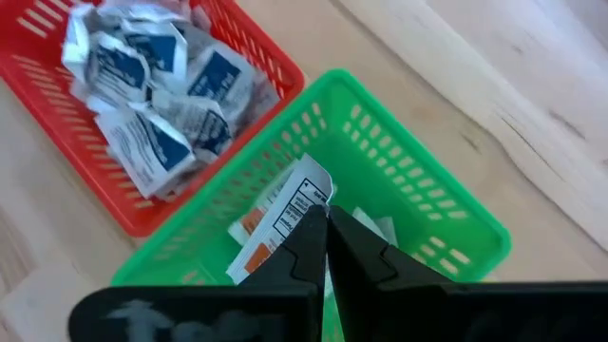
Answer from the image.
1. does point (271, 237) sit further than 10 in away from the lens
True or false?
False.
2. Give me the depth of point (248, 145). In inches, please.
About 5.7 in.
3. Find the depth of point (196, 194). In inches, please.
About 5.7 in.
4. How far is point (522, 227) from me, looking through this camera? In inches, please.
About 7.3 in.
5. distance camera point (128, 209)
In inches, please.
About 6.1 in.
